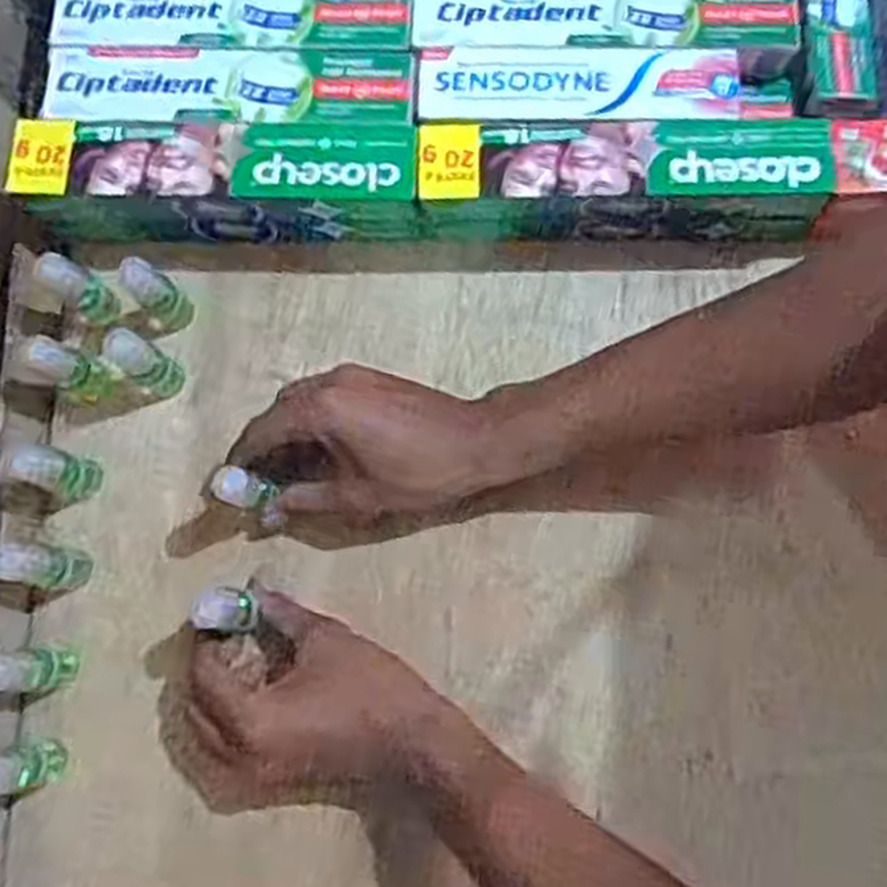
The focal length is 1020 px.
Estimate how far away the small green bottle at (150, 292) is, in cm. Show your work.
Opposite edges: (120, 263), (182, 329)
Actual size ~ 5.1 cm
Size in the image = sqrt((182 - 120)**2 + (329 - 263)**2) = 91 px
Depth = focal length * actual size / size in the image = 1020 * 5.1 / 91 = 57.2 cm
